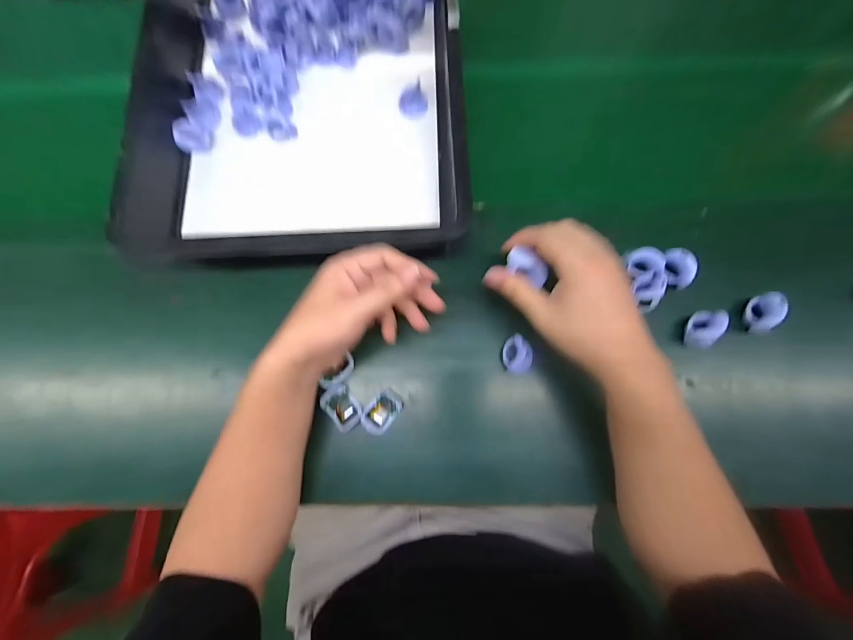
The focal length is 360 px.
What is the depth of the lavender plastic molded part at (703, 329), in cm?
37.3
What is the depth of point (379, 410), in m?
0.369
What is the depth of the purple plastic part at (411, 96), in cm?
44.4
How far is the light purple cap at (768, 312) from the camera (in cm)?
37.4
